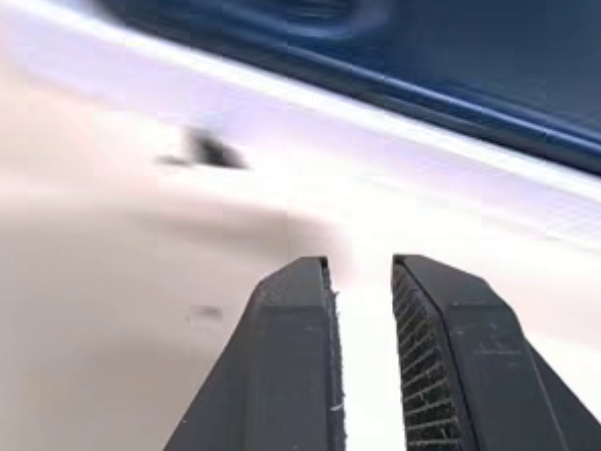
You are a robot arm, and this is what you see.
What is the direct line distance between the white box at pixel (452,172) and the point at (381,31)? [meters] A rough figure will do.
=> 0.02m
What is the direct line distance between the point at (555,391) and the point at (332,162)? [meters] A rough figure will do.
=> 0.05m
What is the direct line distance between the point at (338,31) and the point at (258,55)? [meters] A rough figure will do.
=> 0.01m
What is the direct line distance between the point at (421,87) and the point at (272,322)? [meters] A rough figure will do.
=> 0.05m
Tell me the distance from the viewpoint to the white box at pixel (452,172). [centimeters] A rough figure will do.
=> 11cm
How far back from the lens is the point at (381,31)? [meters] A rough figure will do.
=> 0.11m
